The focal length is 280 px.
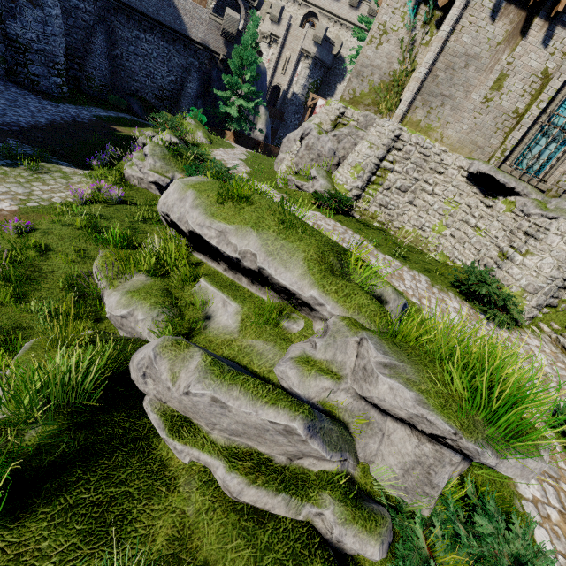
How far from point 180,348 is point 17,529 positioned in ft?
5.96

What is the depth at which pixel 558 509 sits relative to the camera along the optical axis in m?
4.49

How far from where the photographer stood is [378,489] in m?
3.55

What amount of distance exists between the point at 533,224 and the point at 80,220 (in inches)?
623

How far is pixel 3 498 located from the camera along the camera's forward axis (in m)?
2.27

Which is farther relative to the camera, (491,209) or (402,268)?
(491,209)

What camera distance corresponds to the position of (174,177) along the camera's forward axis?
1173cm

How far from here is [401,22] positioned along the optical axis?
14.2 m

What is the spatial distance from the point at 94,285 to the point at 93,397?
5159 mm

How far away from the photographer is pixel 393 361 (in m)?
3.70

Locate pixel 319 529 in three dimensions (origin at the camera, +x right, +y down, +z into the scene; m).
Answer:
(0.38, 2.57, 2.95)

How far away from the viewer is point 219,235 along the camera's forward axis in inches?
239

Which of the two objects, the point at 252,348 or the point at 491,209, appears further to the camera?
the point at 491,209

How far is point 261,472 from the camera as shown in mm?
2943

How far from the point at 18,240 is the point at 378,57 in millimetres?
17855

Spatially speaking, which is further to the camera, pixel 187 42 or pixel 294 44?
pixel 294 44

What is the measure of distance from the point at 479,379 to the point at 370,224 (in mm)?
11402

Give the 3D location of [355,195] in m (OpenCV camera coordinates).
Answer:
(3.60, -4.30, 13.96)

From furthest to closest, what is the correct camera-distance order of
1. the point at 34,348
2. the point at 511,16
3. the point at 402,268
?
the point at 511,16, the point at 402,268, the point at 34,348

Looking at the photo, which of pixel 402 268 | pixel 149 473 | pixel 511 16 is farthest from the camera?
pixel 511 16

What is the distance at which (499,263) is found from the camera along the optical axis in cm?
1087

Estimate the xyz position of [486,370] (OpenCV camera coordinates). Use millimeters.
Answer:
(2316, 990, 3215)

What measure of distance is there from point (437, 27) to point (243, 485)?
20.0m
